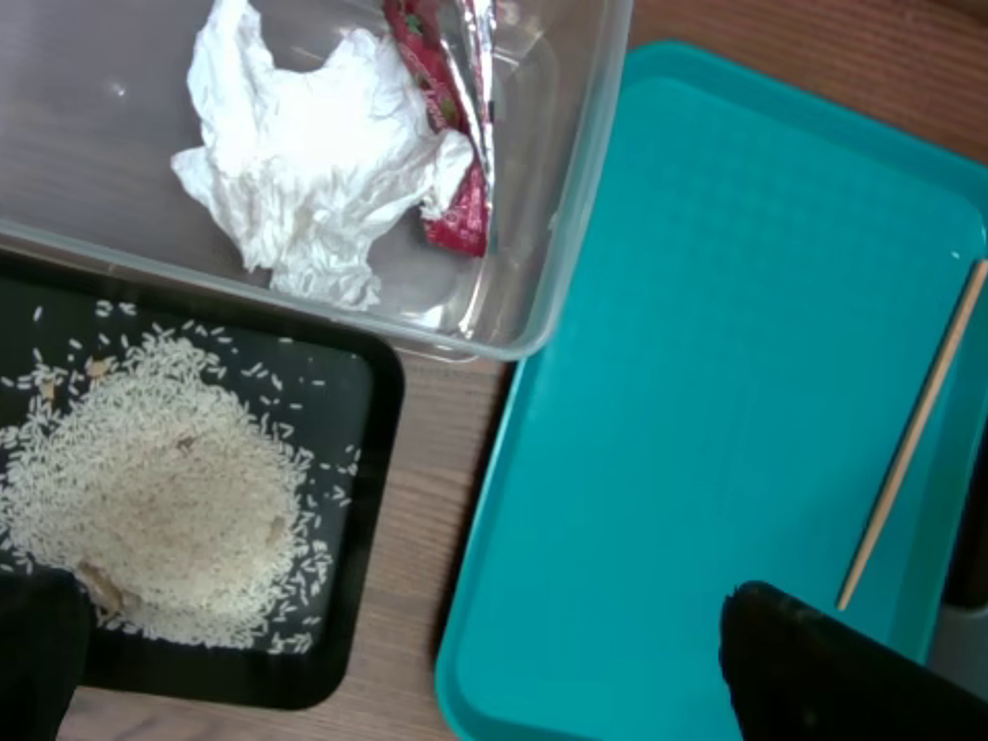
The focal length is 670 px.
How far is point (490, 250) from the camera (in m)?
0.367
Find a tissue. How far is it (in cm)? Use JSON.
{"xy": [326, 157], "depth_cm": 32.9}
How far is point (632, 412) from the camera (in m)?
0.390
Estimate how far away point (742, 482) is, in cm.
40.3
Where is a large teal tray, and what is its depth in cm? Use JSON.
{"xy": [715, 398], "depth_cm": 39.9}
